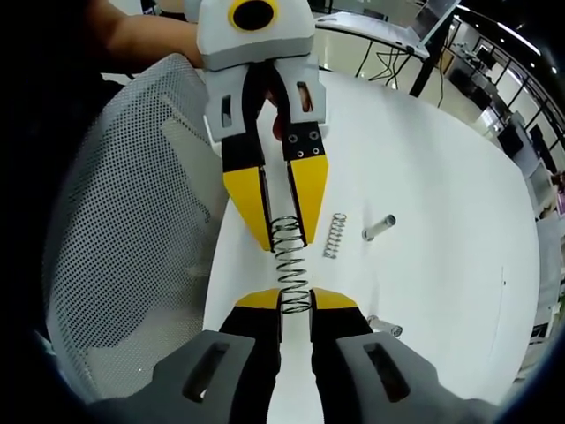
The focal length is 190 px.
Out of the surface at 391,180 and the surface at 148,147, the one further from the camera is the surface at 391,180.
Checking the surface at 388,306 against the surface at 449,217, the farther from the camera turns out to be the surface at 449,217.
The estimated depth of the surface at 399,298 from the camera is 184 mm.
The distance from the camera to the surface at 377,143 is 276 mm.
